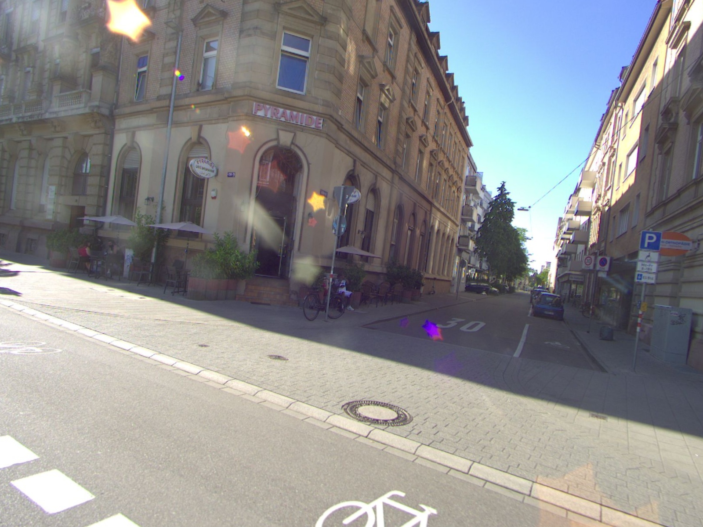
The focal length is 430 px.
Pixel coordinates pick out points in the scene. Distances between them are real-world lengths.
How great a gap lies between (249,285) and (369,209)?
24.8 ft

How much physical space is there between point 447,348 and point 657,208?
12638mm

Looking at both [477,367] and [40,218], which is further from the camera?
[40,218]

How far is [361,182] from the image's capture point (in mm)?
18149

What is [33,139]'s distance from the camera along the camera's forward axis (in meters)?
21.1

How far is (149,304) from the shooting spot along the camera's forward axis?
35.2 ft

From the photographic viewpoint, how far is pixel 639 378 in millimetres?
9301

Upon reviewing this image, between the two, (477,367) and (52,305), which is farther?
(52,305)

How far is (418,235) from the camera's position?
27352 millimetres

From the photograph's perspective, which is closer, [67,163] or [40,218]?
[67,163]

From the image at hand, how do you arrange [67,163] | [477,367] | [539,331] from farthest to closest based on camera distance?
[67,163] > [539,331] > [477,367]

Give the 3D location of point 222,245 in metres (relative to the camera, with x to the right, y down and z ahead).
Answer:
(-4.10, -0.54, 13.87)

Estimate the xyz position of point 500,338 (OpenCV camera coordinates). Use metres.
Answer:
(4.75, 2.30, 13.73)

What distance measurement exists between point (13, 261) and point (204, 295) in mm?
11008

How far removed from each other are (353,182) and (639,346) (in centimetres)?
1204

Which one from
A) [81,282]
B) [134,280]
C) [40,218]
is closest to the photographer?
[81,282]

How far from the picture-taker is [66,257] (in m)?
16.9

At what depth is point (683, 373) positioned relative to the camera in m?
10.2

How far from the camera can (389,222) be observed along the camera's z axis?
21644mm

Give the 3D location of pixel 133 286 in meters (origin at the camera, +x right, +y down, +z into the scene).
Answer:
(-6.96, 0.72, 13.91)

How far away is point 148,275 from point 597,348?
15417 millimetres

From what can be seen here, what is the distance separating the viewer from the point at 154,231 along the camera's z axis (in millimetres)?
15907

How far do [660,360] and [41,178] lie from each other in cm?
2713
